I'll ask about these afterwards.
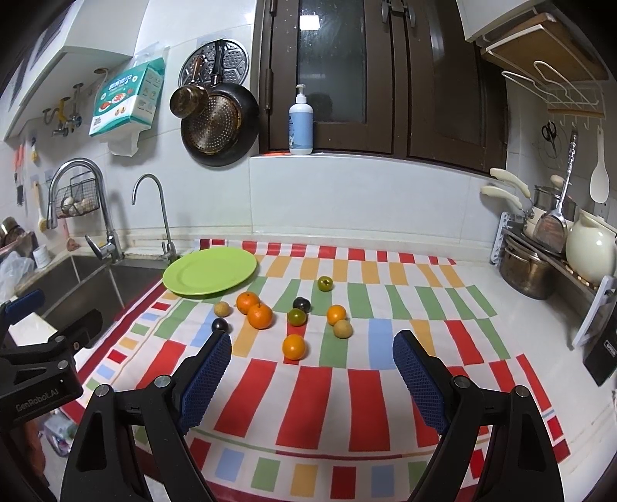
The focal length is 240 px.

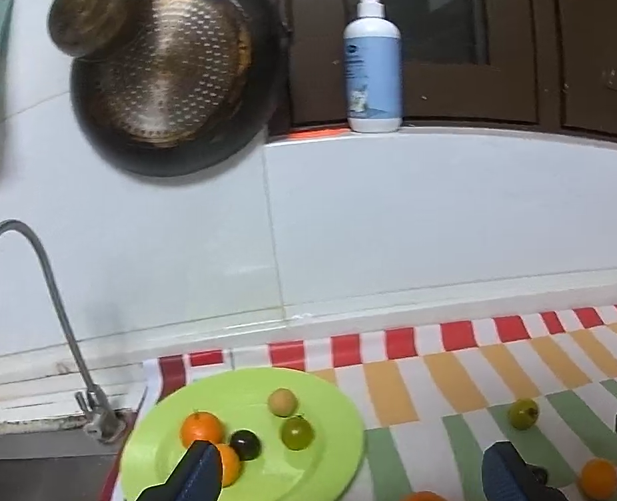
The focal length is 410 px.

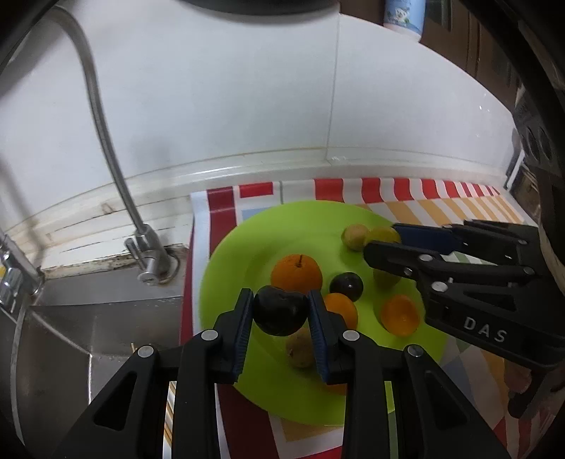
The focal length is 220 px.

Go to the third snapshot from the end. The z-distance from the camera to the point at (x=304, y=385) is 10.4in.
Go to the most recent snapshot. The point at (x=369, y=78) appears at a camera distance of 7.7in.
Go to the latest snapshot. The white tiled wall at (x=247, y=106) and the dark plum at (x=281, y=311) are 8.2in apart.
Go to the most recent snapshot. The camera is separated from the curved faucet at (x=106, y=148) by 4.3in.
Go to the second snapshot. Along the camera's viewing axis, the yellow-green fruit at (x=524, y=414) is 11.8in out.
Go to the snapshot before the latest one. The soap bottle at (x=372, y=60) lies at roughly 15.9in from the camera.
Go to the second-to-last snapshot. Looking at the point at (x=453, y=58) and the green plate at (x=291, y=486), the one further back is the point at (x=453, y=58).
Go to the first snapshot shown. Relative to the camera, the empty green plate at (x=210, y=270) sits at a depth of 20.1in.
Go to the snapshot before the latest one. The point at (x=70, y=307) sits 17.6in from the camera.
